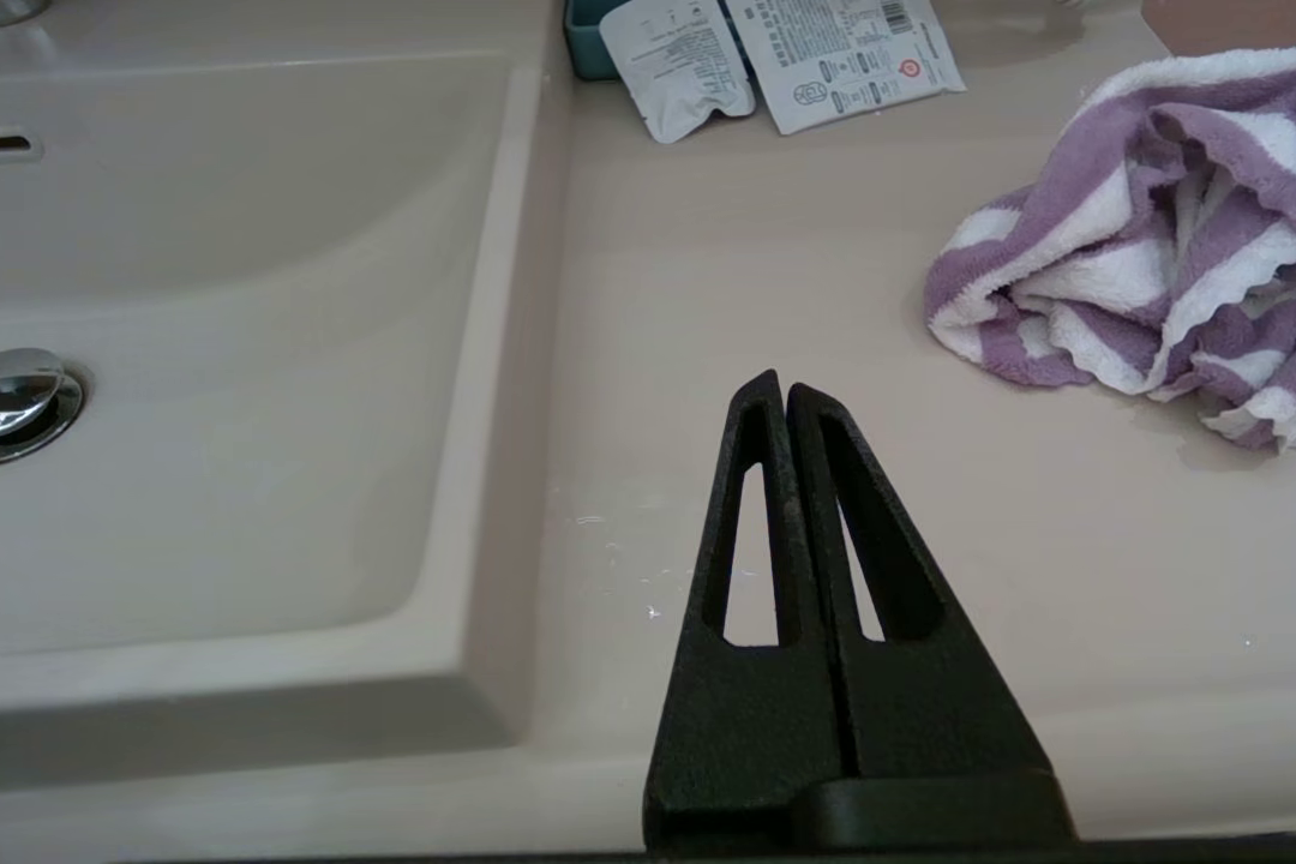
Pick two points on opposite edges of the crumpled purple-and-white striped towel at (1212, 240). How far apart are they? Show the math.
Real size ≈ 13.3 cm
Opposite edges: (1170, 399), (1265, 49)
Size in the image = √((1265 − 1170)² + (399 − 49)²) = 363 px
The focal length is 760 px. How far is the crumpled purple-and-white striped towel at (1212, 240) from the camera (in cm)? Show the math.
Depth = focal length × real size ÷ size in the image = 760 × 13.3 ÷ 363 = 27.8 cm
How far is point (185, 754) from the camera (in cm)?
21.7
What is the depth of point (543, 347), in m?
0.304
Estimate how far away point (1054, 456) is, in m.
0.284
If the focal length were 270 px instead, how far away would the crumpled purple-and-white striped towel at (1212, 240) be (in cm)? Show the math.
Depth = focal length × real size ÷ size in the image = 270 × 13.3 ÷ 363 = 9.9 cm
